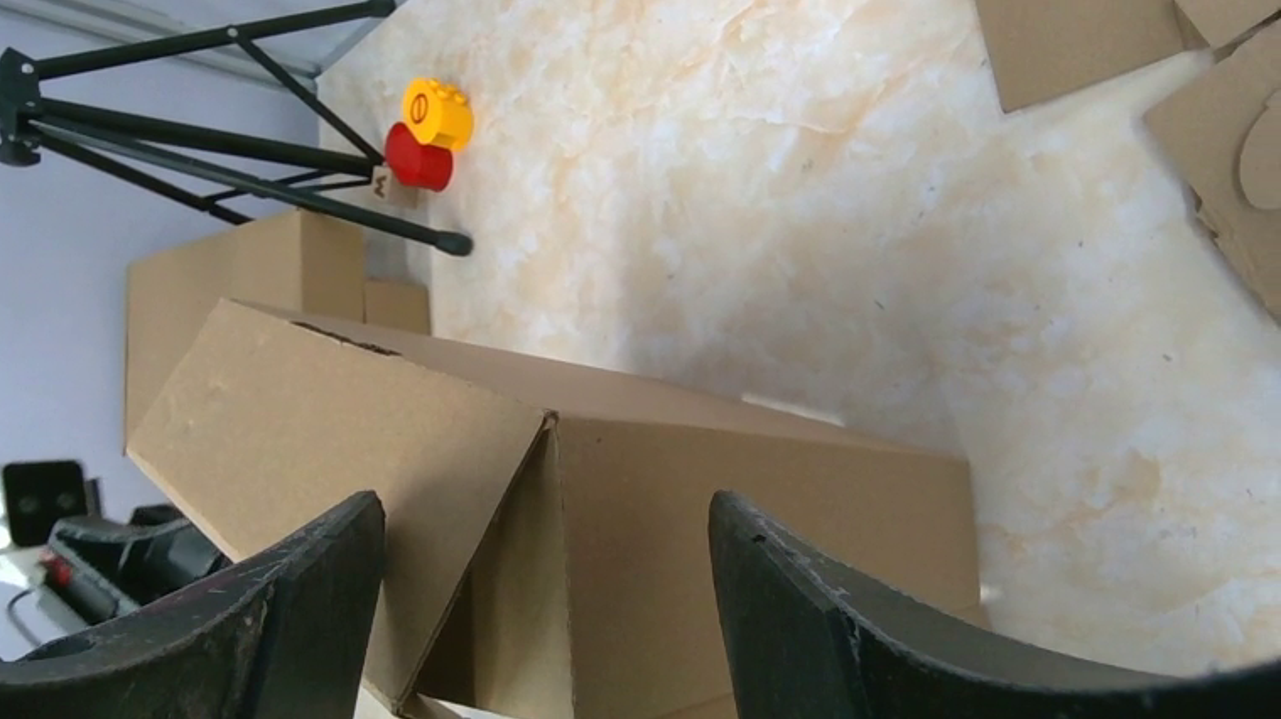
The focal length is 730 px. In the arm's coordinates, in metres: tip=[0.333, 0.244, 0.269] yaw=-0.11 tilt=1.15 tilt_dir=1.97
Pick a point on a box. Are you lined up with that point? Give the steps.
Box: pixel (542, 464)
Where the gripper would land, going straight down: (546, 503)
Offset right in the picture: about 0.000 m
Offset up in the picture: about 0.008 m
Picture right, in the arm's axes = (cos(yaw), sin(yaw)) = (cos(-0.11), sin(-0.11)) = (0.994, -0.110)
Picture up, in the arm's axes = (-sin(yaw), cos(yaw)) = (0.110, 0.994)
Move = offset right * picture right + offset up * picture up = 0.000 * (0.994, -0.110) + 0.008 * (0.110, 0.994) = (0.001, 0.008) m
New position = tip + move = (0.333, 0.244) + (0.001, 0.008) = (0.334, 0.252) m
Length of the move = sqrt(0.001^2 + 0.008^2) = 0.008 m
Lined up (within 0.02 m)? 0.008 < 0.02, so yes
